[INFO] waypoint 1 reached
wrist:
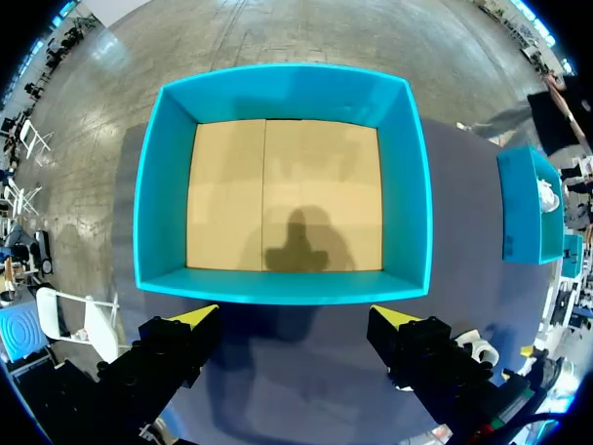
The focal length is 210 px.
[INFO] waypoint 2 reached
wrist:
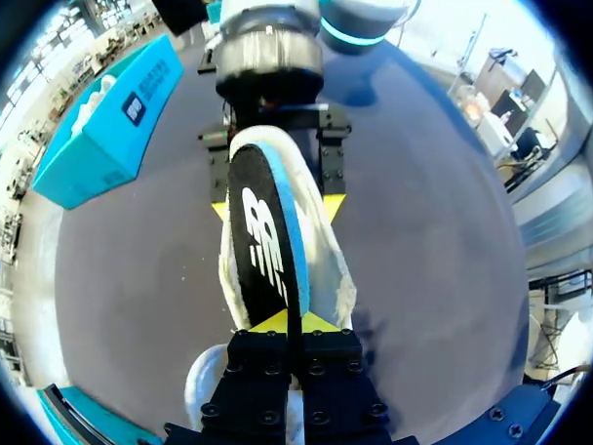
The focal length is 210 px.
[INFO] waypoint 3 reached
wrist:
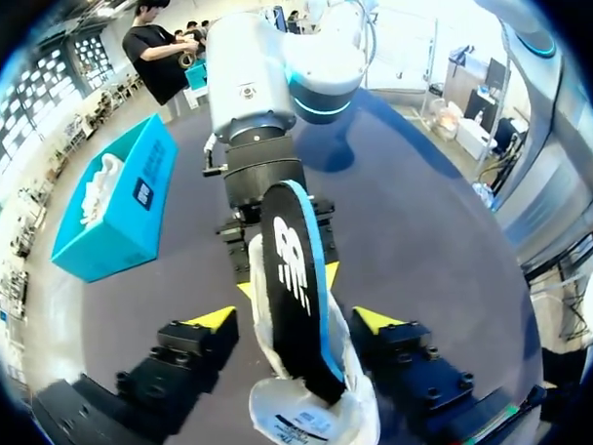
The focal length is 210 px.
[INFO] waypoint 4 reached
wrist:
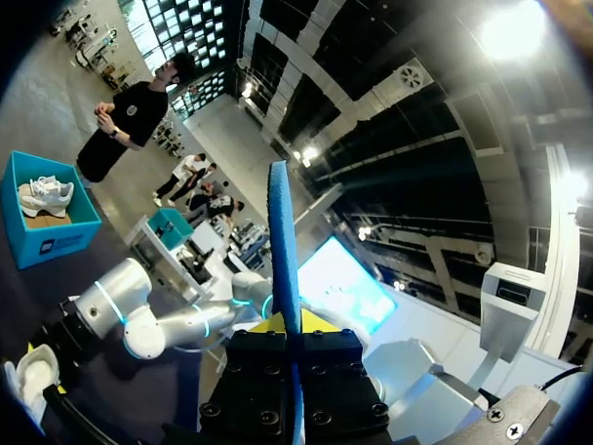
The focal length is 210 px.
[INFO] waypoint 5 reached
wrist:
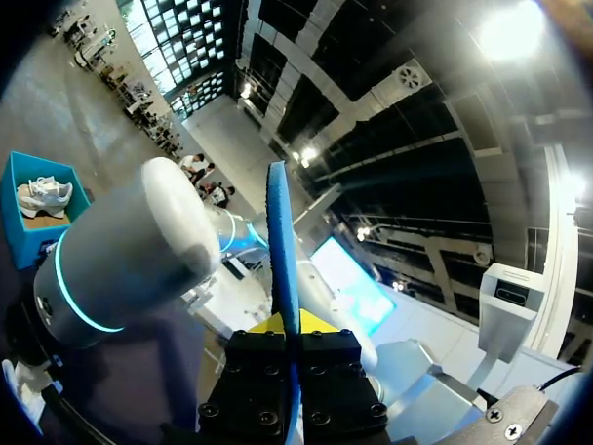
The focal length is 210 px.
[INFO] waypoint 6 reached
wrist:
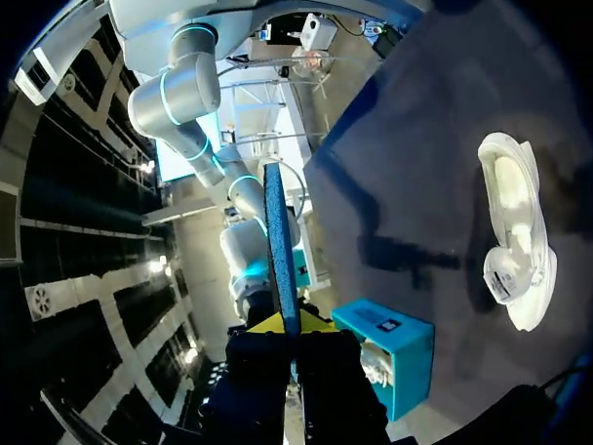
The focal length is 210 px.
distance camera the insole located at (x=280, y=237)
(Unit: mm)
About 88 mm
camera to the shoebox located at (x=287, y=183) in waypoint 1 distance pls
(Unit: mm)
About 347 mm
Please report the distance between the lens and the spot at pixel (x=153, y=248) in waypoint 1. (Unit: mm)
About 240 mm
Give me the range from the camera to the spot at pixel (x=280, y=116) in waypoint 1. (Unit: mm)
About 344 mm
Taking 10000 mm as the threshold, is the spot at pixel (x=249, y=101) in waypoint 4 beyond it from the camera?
Nope
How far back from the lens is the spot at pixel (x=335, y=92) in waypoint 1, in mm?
About 267 mm
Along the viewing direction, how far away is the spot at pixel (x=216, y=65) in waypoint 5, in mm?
About 5689 mm
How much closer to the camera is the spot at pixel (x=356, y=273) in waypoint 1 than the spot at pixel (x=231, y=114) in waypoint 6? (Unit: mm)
2726 mm
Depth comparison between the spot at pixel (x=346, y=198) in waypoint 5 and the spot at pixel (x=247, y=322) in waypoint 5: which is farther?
The spot at pixel (x=346, y=198) in waypoint 5
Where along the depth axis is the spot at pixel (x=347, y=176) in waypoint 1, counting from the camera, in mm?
About 348 mm
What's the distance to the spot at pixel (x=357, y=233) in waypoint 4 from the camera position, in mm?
About 7348 mm
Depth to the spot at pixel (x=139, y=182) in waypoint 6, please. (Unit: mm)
About 5032 mm
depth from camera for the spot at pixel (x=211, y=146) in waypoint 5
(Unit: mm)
About 7130 mm
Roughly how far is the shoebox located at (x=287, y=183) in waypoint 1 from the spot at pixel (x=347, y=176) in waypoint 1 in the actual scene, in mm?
About 106 mm
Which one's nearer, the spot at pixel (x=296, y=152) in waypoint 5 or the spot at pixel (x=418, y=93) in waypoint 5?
The spot at pixel (x=418, y=93) in waypoint 5
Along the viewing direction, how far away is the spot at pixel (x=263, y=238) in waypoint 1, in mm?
About 342 mm
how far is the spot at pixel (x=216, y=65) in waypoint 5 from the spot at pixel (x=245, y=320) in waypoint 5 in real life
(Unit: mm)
About 8292 mm
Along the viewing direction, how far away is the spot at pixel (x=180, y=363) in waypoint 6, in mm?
About 5046 mm
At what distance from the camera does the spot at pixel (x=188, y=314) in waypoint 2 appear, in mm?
About 192 mm
